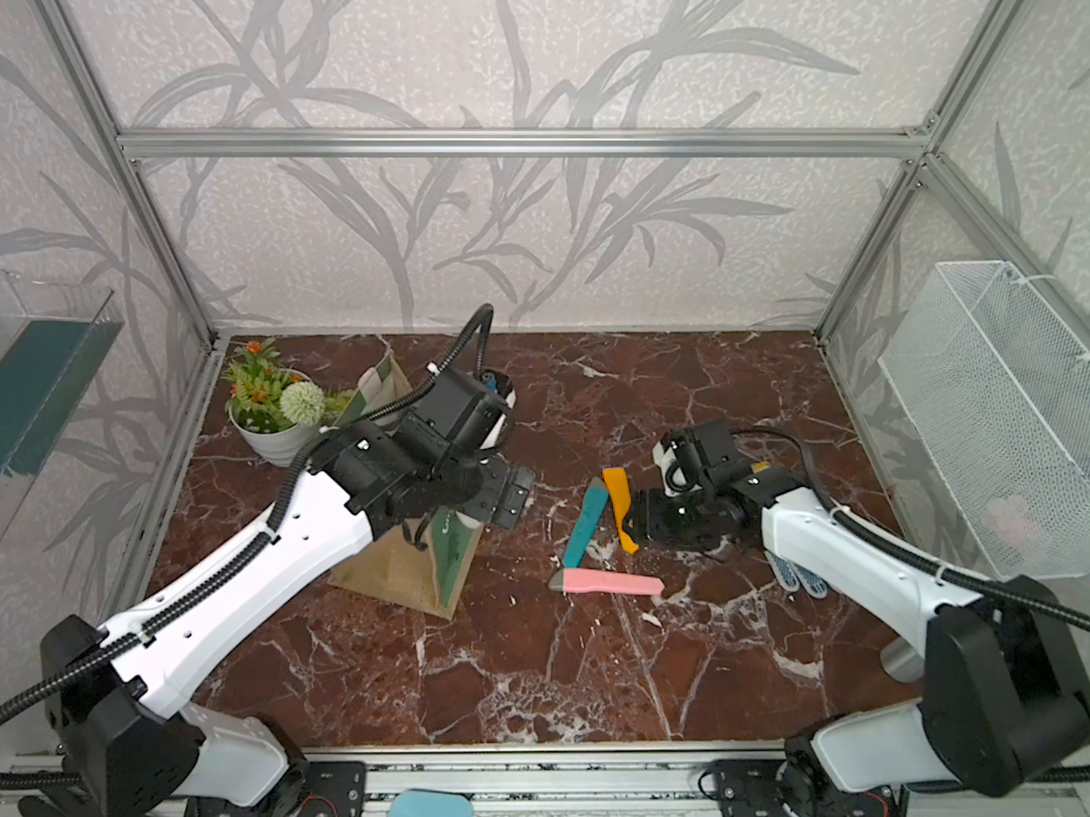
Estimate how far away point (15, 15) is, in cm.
78.2
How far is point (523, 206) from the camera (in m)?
1.070
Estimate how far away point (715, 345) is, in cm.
122.0
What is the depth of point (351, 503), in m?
0.475
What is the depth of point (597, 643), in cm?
86.5
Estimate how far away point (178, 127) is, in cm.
95.5
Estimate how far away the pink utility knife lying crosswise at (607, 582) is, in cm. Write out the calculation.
Opposite edges: (552, 578), (662, 587)
True size ≈ 15.4 cm
Size in pixels = √((662 − 552)² + (587 − 578)²) = 110 px
Focal length ≈ 650 px
Depth = focal length × true size / size in pixels = 650 × 15.4 / 110 = 91.0 cm
